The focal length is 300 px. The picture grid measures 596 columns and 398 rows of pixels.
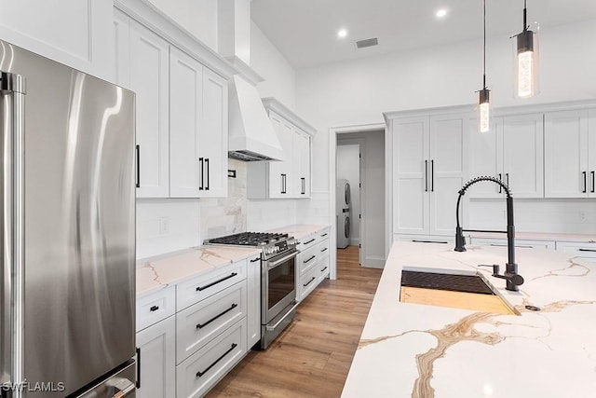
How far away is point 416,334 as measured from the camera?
94 cm

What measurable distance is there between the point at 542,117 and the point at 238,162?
12.3ft

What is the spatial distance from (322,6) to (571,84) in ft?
10.9

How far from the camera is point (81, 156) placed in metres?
0.98

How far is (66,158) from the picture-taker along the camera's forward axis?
931mm

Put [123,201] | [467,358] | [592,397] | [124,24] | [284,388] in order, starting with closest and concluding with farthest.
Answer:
[592,397]
[467,358]
[123,201]
[124,24]
[284,388]

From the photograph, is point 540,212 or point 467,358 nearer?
point 467,358

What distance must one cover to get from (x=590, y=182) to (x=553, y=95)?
1200 millimetres

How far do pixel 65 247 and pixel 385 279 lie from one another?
139 centimetres

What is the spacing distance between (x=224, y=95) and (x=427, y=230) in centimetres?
298

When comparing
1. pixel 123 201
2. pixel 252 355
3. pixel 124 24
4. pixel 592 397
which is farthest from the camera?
pixel 252 355

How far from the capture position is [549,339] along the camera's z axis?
0.89m

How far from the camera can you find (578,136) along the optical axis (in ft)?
11.9

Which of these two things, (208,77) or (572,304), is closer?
(572,304)

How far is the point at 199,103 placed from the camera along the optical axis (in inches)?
93.6

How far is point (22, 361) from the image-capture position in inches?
32.4

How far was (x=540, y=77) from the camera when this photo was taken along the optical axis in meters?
3.95

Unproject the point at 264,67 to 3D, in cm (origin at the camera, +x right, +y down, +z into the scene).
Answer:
(-46, -181, 418)

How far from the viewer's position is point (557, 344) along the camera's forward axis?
0.86 metres

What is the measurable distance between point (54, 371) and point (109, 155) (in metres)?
0.69

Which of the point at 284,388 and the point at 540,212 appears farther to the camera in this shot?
the point at 540,212

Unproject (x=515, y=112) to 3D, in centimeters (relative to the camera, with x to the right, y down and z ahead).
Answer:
(273, -109, 381)

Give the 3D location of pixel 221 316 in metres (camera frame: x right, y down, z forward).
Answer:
(-0.53, 0.81, 2.08)
